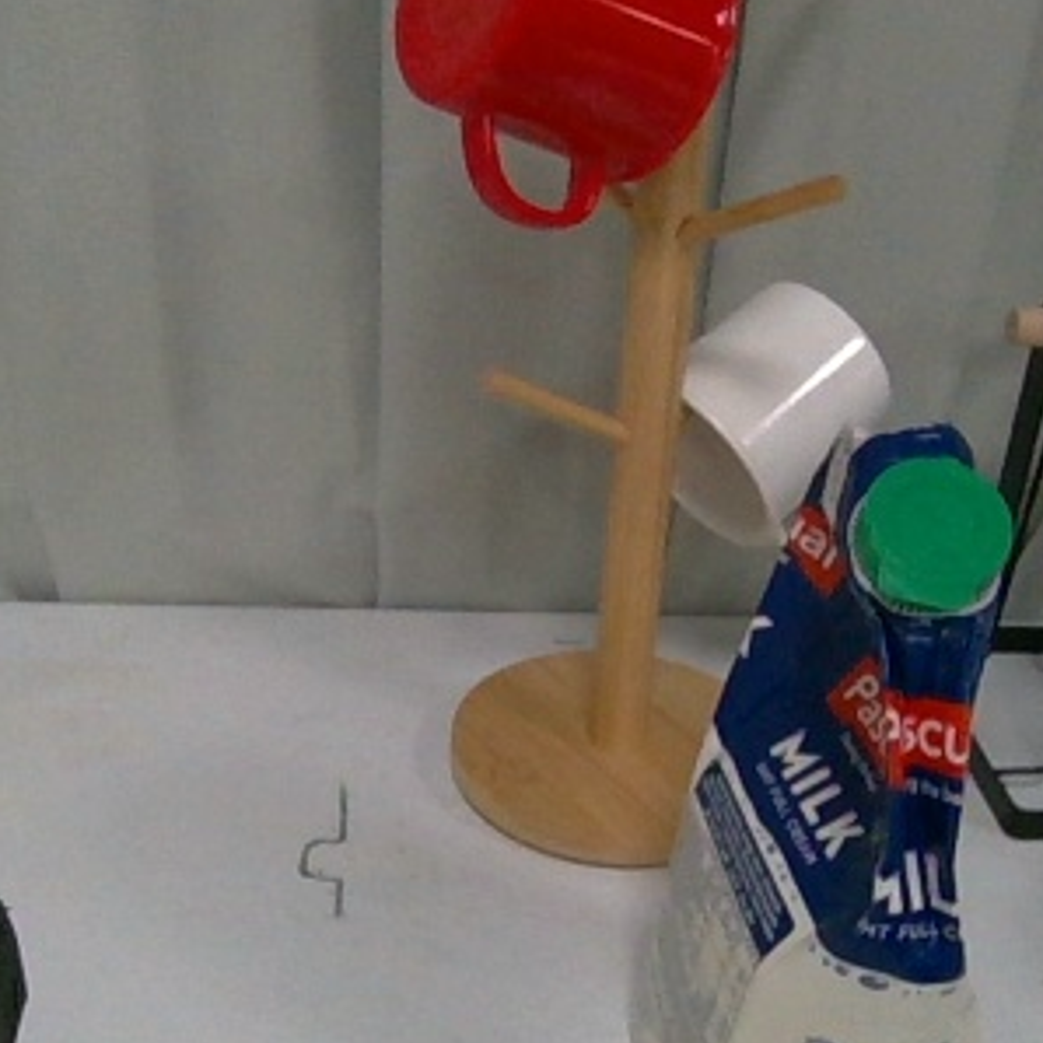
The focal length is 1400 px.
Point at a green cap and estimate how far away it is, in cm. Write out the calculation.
Pixel: (932, 540)
Opposite edges: (852, 535), (1009, 535)
Apparent size = 1009 - 852 = 157 px
Real size: about 3.1 cm
Depth = focal length * real size / apparent size = 1400 * 3.1 / 157 = 27.6 cm
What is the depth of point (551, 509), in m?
0.601
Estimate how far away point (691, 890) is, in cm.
37.3
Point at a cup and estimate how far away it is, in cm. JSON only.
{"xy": [565, 15], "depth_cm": 35.8}
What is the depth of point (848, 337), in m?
0.477
